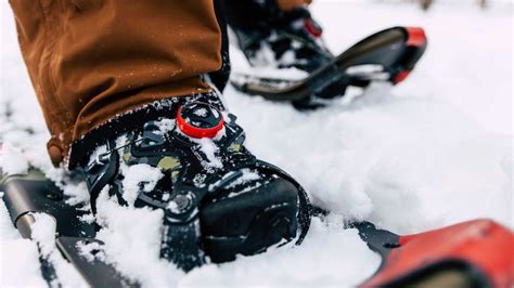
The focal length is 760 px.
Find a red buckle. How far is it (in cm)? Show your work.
Position in the image: (195, 129)
Opposite edges: (177, 123), (218, 131)
Apparent size = sqrt((218 - 177)^2 + (131 - 123)^2) = 42 px
True size ≈ 4.0 cm
Depth = focal length * true size / apparent size = 760 * 4.0 / 42 = 72.4 cm
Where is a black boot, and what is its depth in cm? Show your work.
Position in the image: (203, 184)
Opposite edges: (107, 141), (305, 232)
Apparent size = sqrt((305 - 107)^2 + (232 - 141)^2) = 218 px
True size ≈ 19.2 cm
Depth = focal length * true size / apparent size = 760 * 19.2 / 218 = 66.9 cm
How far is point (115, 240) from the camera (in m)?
0.670
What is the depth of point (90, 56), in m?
0.774
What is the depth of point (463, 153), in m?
0.895
